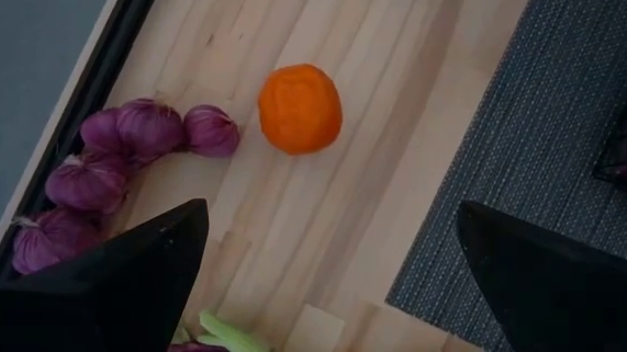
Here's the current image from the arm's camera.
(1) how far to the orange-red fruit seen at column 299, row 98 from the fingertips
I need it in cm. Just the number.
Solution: 17.1
